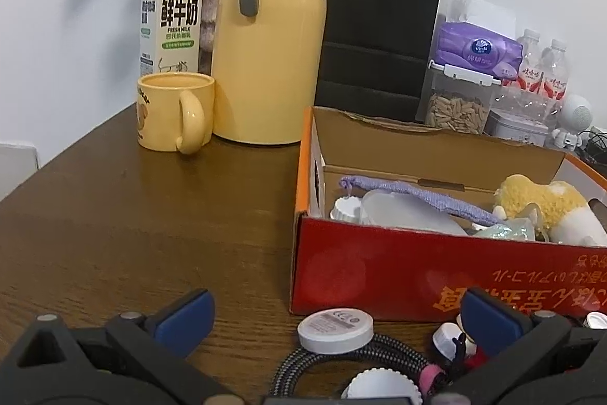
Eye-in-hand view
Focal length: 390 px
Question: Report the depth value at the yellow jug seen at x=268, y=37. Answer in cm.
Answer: 40.6 cm

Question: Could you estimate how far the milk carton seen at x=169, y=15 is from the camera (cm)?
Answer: 45.3 cm

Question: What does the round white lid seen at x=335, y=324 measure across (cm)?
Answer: 3.9 cm

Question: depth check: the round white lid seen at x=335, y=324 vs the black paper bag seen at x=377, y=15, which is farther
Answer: the black paper bag

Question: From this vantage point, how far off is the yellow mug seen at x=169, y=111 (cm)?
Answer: 38.6 cm

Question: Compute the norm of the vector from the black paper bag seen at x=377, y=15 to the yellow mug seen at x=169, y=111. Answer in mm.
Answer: 335 mm

